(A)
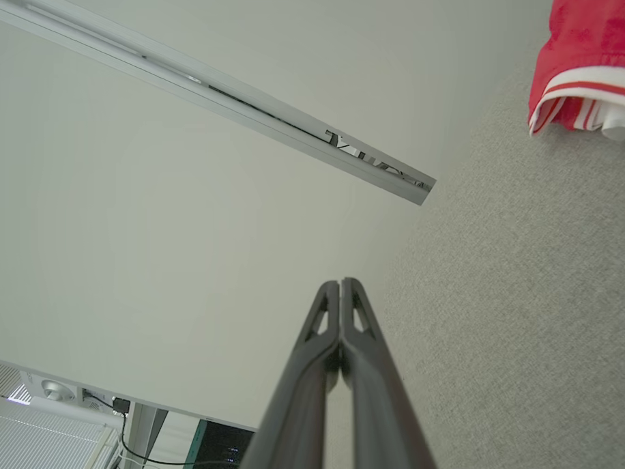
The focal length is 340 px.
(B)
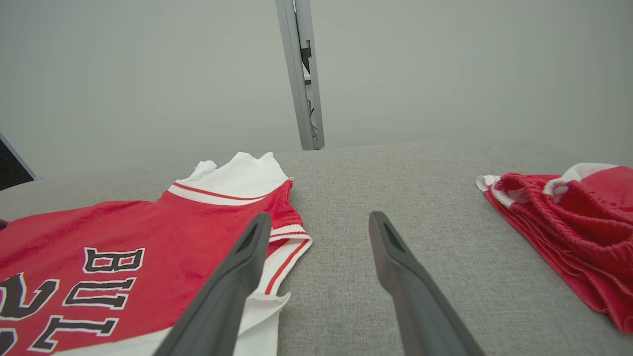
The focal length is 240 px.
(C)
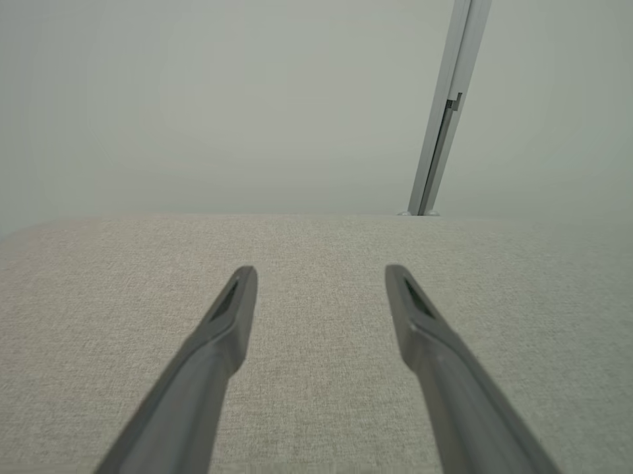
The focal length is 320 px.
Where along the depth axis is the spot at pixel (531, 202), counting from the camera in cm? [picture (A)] 23.2
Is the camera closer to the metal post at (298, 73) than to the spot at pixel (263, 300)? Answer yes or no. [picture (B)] no
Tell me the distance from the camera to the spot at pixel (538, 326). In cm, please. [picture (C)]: 25.6
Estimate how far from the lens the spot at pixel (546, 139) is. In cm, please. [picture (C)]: 70.5
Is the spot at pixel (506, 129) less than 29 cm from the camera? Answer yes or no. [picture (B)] no
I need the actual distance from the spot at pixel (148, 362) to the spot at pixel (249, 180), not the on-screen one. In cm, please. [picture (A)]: 67.7
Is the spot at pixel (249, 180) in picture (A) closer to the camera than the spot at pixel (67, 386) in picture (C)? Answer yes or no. no
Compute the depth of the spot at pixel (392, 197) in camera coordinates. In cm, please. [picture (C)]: 74.7
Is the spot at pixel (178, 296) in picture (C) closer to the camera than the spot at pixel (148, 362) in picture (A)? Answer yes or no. yes
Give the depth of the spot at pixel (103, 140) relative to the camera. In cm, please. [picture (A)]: 72.7
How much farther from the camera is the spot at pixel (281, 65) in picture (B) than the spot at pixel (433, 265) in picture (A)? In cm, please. 25.3
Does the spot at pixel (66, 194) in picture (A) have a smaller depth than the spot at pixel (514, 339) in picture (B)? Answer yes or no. no
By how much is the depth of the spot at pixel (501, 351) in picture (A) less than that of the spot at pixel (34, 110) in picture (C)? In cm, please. 39.9
